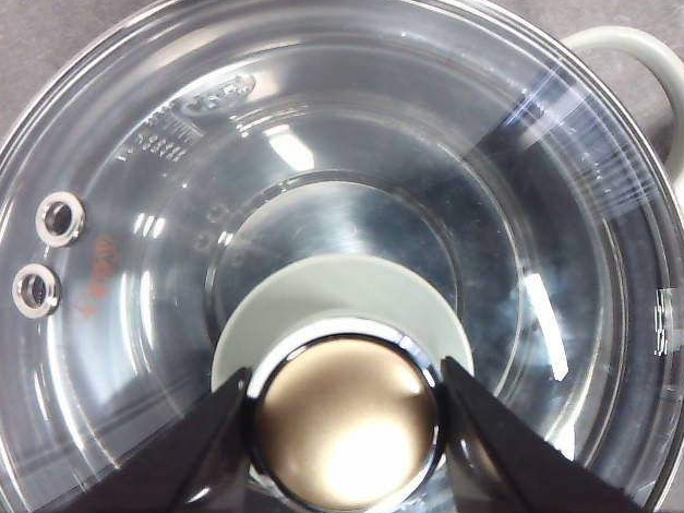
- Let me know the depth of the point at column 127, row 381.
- 8.6in.
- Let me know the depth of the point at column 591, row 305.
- 7.6in.
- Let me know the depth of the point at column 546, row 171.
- 7.4in.
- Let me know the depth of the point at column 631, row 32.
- 6.7in.
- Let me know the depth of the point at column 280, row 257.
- 10.6in.
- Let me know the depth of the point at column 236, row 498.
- 4.2in.
